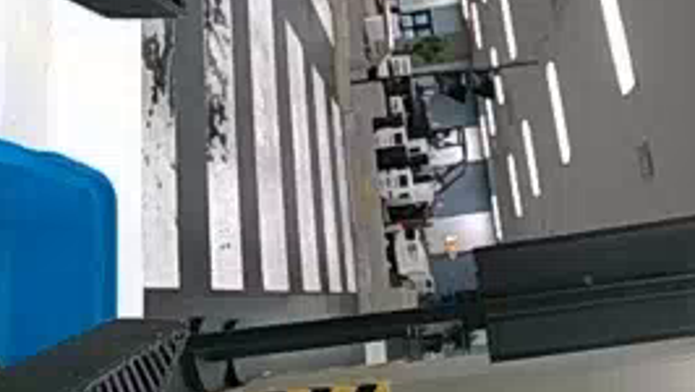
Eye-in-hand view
### Along the viewing direction, how far away is the spot at (x=189, y=369)?
Approximately 2.39 meters

### How far from the camera would you say the spot at (x=664, y=348) is?
Approximately 2.27 meters

### Estimate the distance from the camera to the spot at (x=275, y=6).
Approximately 4.45 meters

### How far does the spot at (x=351, y=257) lie from the point of view of this shot?
Approximately 6.56 meters

### distance camera the spot at (x=630, y=77)
Approximately 4.23 meters

### Which object lies further away from the lens, the spot at (x=450, y=147) or the spot at (x=333, y=121)?
The spot at (x=450, y=147)

